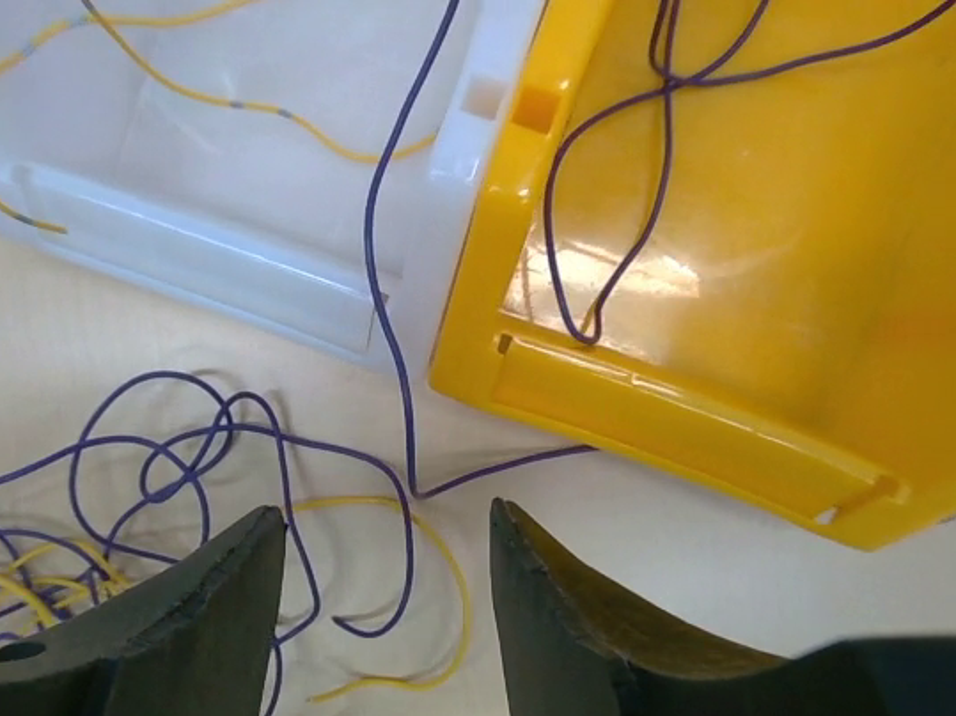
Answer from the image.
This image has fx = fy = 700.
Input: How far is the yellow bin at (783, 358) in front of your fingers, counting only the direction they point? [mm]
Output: 62 mm
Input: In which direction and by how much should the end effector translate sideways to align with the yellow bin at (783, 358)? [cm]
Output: right by 11.2 cm
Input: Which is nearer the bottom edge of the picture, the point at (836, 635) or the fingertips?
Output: the point at (836, 635)
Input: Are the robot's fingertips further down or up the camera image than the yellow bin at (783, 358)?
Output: down
